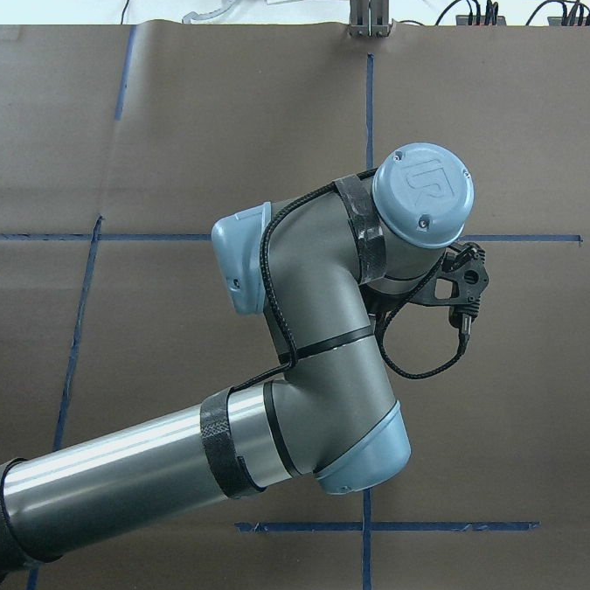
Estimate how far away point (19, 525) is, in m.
0.43
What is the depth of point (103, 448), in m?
0.44
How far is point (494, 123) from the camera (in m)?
0.97
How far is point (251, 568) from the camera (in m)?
0.74
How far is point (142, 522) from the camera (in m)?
0.44
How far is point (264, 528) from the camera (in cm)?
75.8
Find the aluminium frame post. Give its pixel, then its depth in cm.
(369, 17), 99.2 cm
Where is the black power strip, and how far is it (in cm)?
(461, 12), 118.3 cm
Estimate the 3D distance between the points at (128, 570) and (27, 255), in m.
0.47
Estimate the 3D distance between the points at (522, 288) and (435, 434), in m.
0.24
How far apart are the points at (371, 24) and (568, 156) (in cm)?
38.5
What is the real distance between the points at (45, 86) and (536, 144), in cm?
79.3
